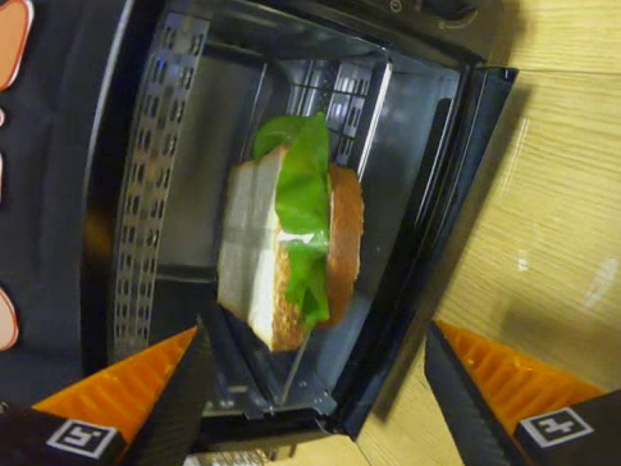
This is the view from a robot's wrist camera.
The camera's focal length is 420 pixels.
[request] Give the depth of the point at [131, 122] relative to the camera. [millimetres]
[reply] I'd estimate 124 mm.
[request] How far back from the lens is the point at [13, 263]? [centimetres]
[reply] That's 58.2 cm.
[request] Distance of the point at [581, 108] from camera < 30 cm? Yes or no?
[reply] Yes.
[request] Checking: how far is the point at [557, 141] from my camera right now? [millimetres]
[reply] Depth: 174 mm.
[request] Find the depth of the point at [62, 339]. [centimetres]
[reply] Looks like 68.5 cm.
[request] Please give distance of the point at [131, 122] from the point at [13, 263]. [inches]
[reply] Looks like 25.4 in.
